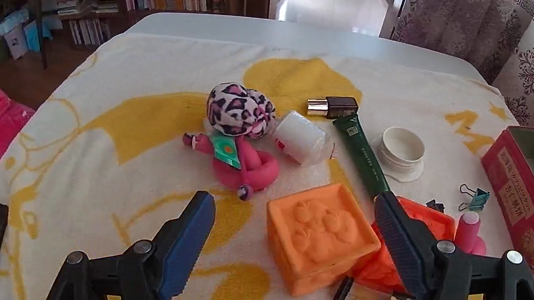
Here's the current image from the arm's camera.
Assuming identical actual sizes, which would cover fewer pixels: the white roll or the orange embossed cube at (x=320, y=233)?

the white roll

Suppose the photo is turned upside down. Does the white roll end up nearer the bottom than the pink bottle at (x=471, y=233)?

yes

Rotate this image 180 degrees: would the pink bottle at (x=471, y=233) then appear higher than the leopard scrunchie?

yes

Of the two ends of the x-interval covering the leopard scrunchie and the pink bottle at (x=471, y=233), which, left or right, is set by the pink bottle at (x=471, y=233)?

right

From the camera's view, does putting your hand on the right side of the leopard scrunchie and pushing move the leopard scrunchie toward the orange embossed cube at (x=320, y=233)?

no

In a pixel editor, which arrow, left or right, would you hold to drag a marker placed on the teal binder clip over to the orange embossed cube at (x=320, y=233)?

left

